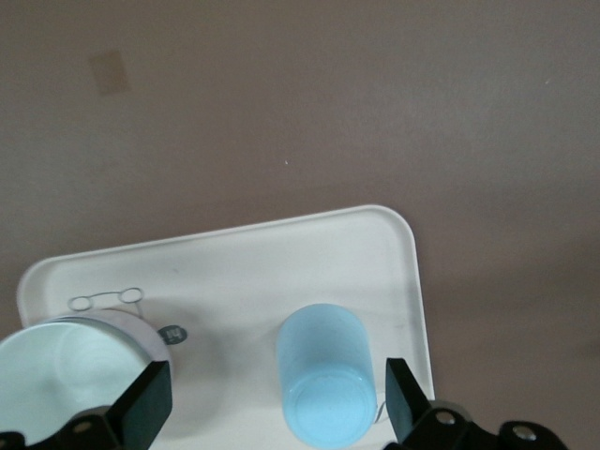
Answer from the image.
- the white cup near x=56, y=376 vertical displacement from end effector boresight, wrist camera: Down by 0.060 m
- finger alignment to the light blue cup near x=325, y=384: Right by 0.023 m and down by 0.031 m
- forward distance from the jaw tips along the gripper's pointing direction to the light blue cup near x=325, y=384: 0.042 m
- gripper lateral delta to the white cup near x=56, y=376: Left by 0.178 m
